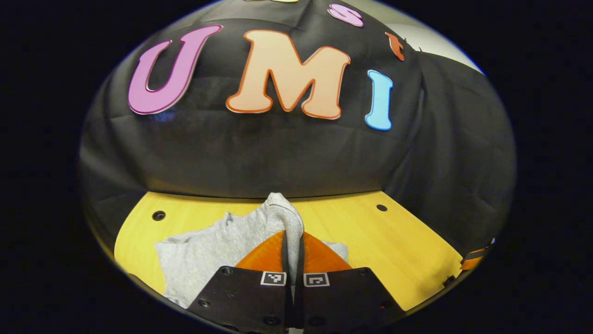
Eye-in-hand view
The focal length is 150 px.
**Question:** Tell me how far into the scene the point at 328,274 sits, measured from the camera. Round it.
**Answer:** It's 6 cm away.

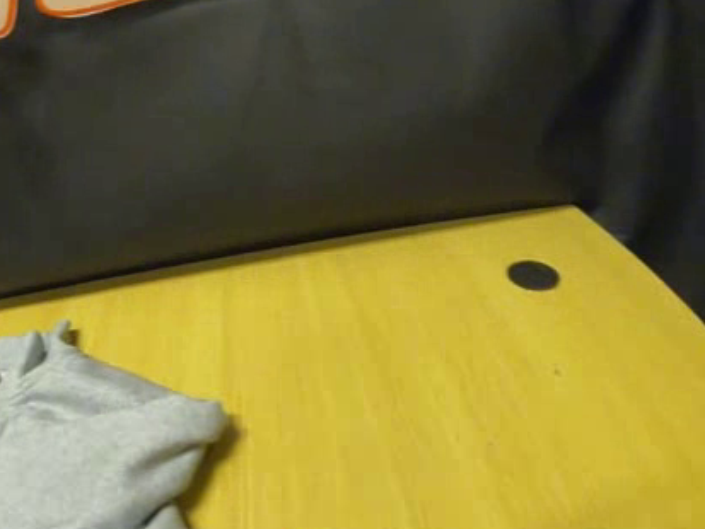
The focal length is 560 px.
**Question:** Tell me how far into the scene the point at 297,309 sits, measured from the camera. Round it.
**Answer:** It's 53 cm away.

